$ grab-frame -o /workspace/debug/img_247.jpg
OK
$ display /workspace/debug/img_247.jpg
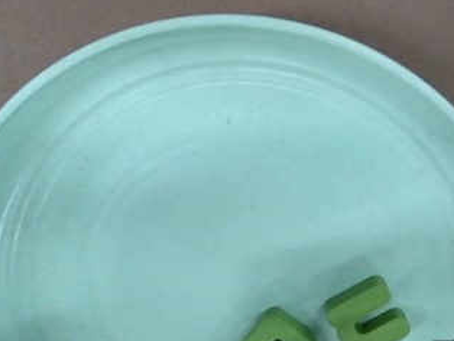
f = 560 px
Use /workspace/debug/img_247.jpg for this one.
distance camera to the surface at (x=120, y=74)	18.8 centimeters
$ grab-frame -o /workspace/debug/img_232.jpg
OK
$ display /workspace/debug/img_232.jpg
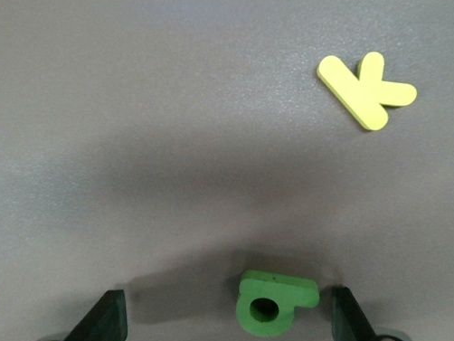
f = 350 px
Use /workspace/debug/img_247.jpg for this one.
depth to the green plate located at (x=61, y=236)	21.1 centimeters
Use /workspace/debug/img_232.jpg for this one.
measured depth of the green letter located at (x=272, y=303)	14.6 centimeters
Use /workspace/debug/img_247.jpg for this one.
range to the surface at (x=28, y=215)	20.7 centimeters
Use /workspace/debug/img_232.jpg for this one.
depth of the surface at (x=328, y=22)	12.9 centimeters
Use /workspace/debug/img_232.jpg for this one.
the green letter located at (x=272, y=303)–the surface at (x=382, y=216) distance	5.8 centimeters
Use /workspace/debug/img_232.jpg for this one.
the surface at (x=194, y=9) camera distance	13.5 centimeters
